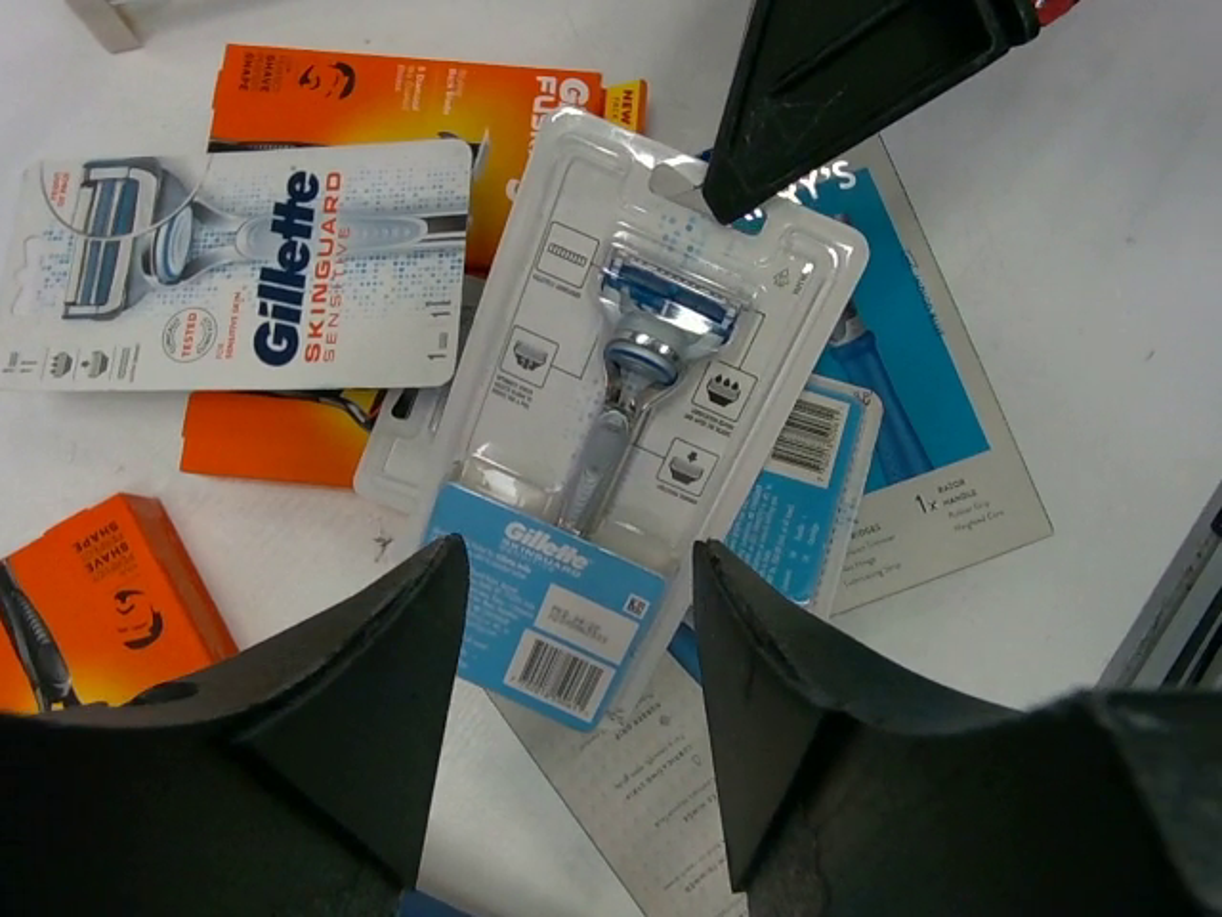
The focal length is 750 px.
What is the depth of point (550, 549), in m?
0.231
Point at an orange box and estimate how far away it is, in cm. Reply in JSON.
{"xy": [107, 612], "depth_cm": 30.1}
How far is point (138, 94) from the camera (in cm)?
36.5
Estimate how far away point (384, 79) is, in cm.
34.0
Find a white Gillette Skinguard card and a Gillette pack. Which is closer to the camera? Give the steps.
White Gillette Skinguard card: pixel (287, 268), depth ≈ 29.8 cm
Gillette pack: pixel (646, 339), depth ≈ 22.1 cm
Comparison: 22.1 < 29.8
Answer: Gillette pack
